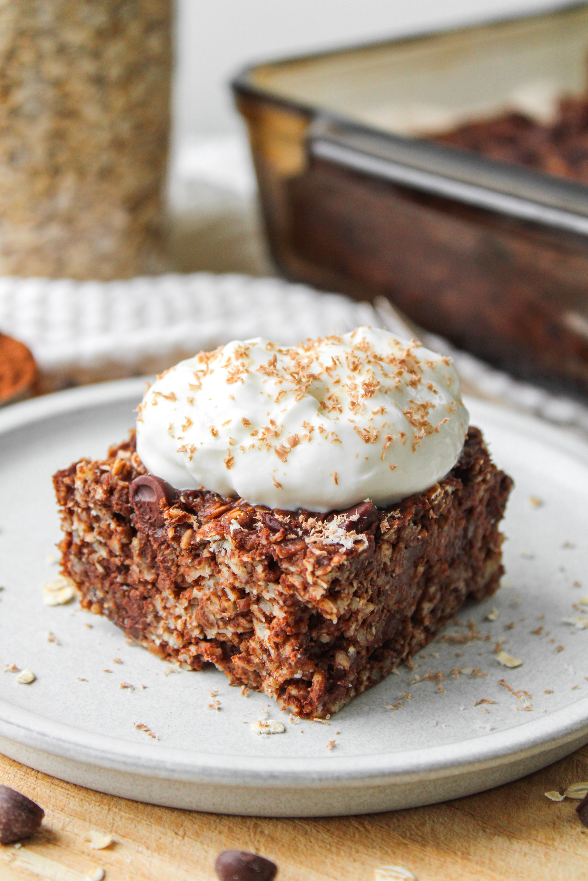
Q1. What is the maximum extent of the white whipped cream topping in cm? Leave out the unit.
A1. 6.3

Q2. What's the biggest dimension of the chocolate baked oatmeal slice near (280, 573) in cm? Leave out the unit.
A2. 8.2

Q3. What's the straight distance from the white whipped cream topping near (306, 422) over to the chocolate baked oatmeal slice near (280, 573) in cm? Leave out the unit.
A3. 2.9

